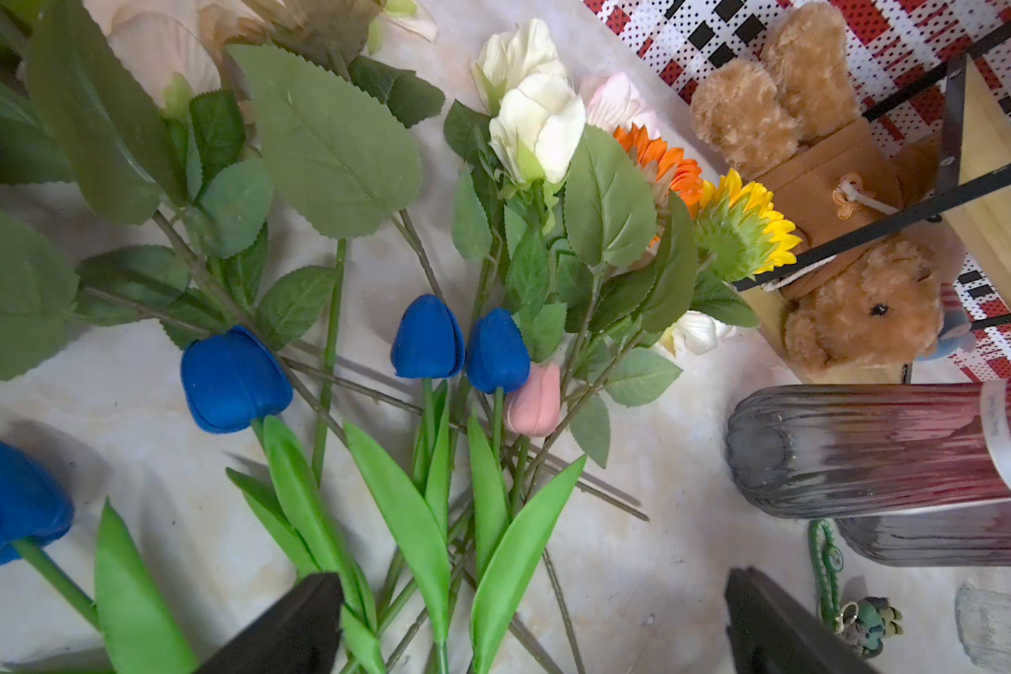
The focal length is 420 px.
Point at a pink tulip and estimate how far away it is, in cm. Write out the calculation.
Position in the image: (532, 410)
Endpoints: (507, 400), (560, 400)
Size in the image = 560 - 507 = 53 px
True size ≈ 3.0 cm
Distance from the camera = focal length * true size / size in the image = 420 * 3.0 / 53 = 23.8 cm
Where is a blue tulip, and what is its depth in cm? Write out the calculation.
Position in the image: (234, 378)
Endpoints: (216, 335), (250, 422)
Size in the image = sqrt((250 - 216)^2 + (422 - 335)^2) = 93 px
True size ≈ 3.8 cm
Distance from the camera = focal length * true size / size in the image = 420 * 3.8 / 93 = 17.2 cm
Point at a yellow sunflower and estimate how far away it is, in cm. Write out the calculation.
Position in the image: (745, 231)
Endpoints: (720, 180), (764, 271)
Size in the image = sqrt((764 - 720)^2 + (271 - 180)^2) = 101 px
True size ≈ 7.3 cm
Distance from the camera = focal length * true size / size in the image = 420 * 7.3 / 101 = 30.4 cm
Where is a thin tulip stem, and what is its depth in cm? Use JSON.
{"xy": [34, 556], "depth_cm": 16.3}
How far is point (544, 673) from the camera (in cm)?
25.5
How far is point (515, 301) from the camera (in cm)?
26.5
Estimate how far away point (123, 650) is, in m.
0.159
